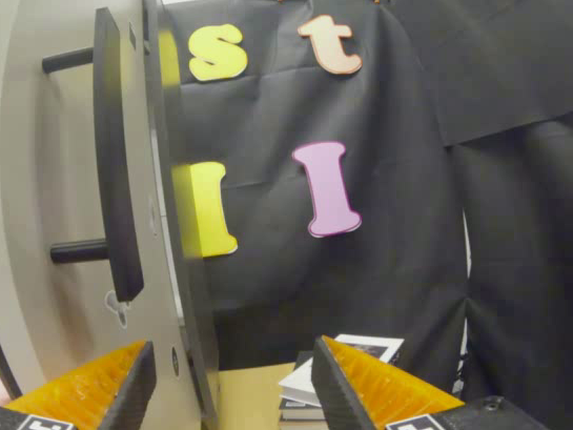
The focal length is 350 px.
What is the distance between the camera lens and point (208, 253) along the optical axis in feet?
2.96

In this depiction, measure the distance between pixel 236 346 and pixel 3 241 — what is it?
90.9 centimetres

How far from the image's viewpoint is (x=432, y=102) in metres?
0.96

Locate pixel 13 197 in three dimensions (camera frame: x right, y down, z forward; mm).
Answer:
(-104, -8, 98)

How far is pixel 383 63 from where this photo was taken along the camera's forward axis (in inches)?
37.96

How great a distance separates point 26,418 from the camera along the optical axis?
2.12 inches

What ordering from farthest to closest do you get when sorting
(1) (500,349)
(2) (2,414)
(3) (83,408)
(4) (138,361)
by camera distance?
(1) (500,349)
(4) (138,361)
(3) (83,408)
(2) (2,414)

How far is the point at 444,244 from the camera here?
3.114 ft

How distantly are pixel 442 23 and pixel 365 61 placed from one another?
0.33 meters

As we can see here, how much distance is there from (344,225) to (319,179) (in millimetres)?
159

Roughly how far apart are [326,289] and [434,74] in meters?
0.83

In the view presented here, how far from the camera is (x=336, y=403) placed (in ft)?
0.35

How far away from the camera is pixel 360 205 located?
93.9cm

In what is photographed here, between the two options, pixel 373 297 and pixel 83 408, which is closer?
pixel 83 408

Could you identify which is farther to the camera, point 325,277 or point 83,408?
point 325,277

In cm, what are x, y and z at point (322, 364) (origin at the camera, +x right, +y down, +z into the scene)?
(1.8, 7.3, 13.3)

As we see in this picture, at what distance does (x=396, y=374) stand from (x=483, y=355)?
111.1 cm

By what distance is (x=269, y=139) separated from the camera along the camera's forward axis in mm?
942

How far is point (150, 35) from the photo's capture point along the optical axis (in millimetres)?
418

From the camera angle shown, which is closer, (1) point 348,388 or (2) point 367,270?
(1) point 348,388

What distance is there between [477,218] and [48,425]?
1071mm

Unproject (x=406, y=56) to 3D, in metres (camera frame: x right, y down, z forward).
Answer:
(0.426, -0.594, 0.970)

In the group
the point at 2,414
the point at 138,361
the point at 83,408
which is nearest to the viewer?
the point at 2,414
